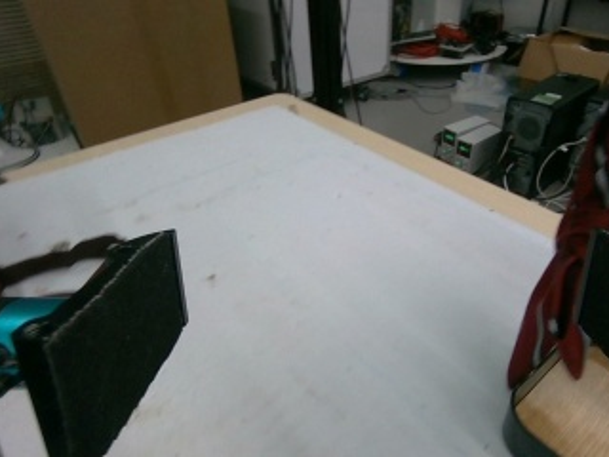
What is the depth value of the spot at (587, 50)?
1.95m

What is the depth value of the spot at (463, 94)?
2.34m

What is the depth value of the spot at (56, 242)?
0.40m

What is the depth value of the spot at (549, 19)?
2.69m

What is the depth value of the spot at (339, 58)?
1.35m

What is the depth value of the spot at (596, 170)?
0.17m

